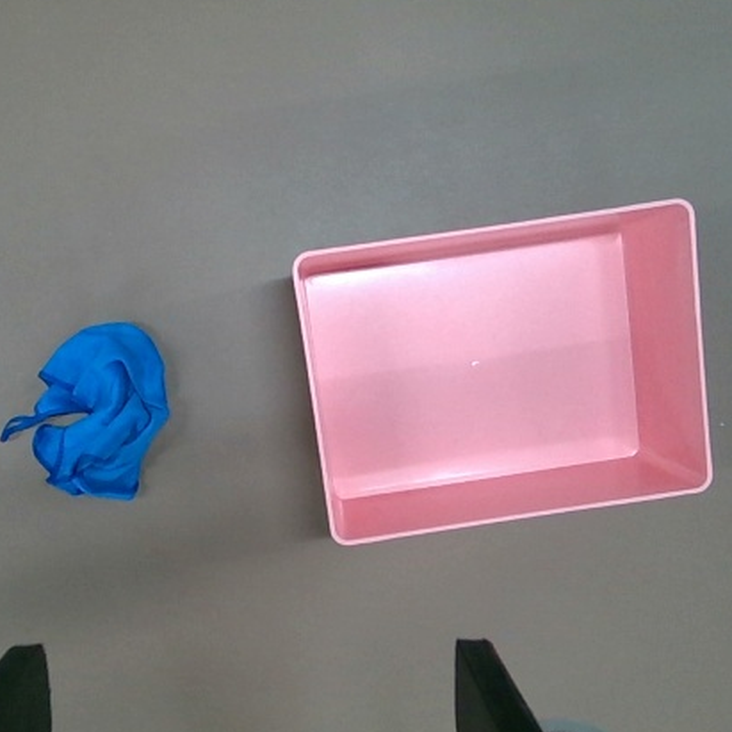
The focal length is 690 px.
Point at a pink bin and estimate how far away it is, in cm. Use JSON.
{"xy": [504, 373], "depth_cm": 65.6}
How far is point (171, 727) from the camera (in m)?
0.705
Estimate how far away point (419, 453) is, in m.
0.666
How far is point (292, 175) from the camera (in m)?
0.632
